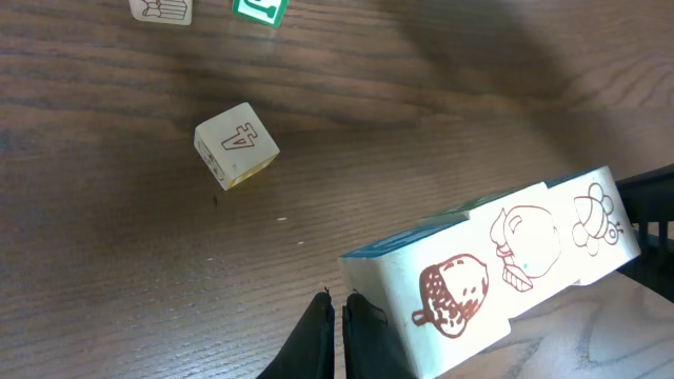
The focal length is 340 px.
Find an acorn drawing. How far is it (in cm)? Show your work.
Location: (455, 279)
Edge pixels: (437, 328), (464, 254)
Apparent span = sqrt((464 - 437)**2 + (328 - 254)**2) = 79 px
Actual span ~ 2.0 cm
Depth = focal length * actual span / apparent span = 340 * 2.0 / 79 = 8.6 cm
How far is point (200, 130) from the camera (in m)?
0.16
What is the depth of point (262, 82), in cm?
21.1
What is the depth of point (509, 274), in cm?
9.2
